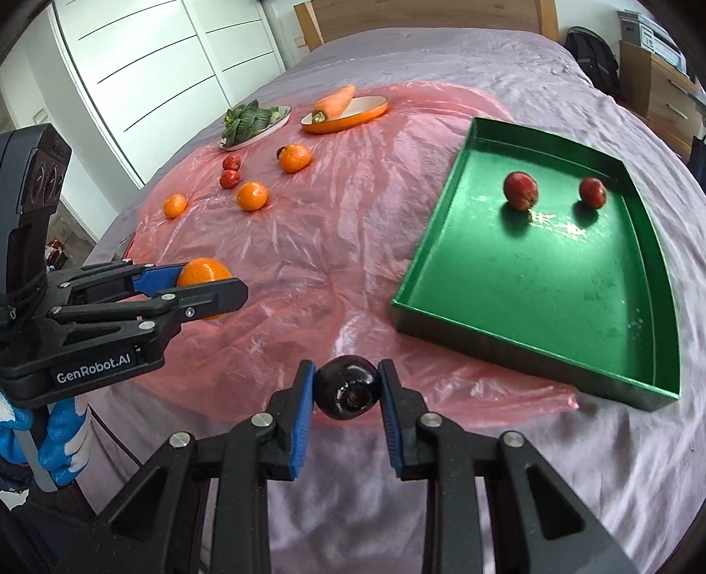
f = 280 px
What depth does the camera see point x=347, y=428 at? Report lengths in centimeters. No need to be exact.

15 centimeters

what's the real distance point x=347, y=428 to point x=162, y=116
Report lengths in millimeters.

1429 millimeters

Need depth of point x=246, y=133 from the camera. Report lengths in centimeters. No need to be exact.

49 centimeters

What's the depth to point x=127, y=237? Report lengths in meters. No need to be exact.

0.45 meters

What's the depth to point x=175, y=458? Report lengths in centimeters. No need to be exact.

5 centimeters

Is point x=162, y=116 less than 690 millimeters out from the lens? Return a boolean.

false

